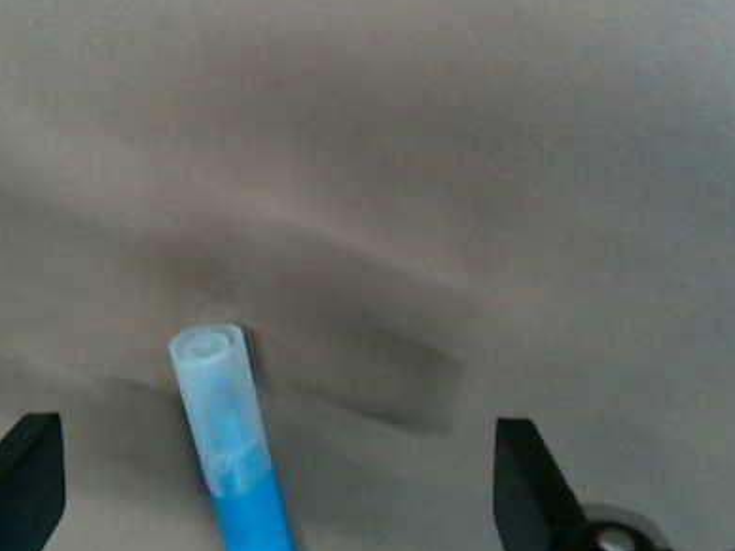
Operator: Is the blue marker at (235, 472) found on the right side of the jaws from the camera's view? Yes or no?
Robot: No.
Operator: Looking through the gripper camera, what's the vertical distance between the gripper's aim line and the blue marker at (235, 472)? Measure in mm. Digits only. Count down as positive.
Robot: 6
